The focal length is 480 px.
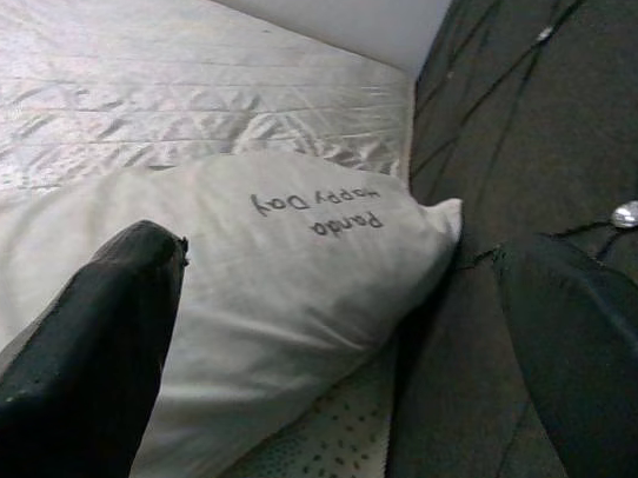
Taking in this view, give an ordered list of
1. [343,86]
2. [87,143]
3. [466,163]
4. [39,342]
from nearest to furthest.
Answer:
[39,342]
[466,163]
[87,143]
[343,86]

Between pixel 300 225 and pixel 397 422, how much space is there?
22.8 cm

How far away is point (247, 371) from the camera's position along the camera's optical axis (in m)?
0.346

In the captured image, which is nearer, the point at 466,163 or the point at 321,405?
the point at 321,405

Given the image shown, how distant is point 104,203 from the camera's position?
40.5 centimetres

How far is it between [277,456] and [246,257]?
19.5 cm

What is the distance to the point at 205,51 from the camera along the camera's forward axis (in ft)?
3.402

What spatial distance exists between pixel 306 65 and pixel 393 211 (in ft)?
2.497

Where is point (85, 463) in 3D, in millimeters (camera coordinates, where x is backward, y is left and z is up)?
(-61, 30, -29)

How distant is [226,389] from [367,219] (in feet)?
0.715

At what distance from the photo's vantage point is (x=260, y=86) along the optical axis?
3.252 feet

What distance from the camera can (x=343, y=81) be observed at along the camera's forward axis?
1.128 meters

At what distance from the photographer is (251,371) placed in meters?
0.348

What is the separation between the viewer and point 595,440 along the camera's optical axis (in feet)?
0.238

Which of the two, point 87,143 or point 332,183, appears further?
point 87,143

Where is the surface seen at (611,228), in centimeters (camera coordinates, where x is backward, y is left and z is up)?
(-27.9, -16.8, 0.6)

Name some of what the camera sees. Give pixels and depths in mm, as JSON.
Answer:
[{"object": "pillow", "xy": [268, 257], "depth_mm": 399}]

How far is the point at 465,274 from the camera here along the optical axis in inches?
18.37
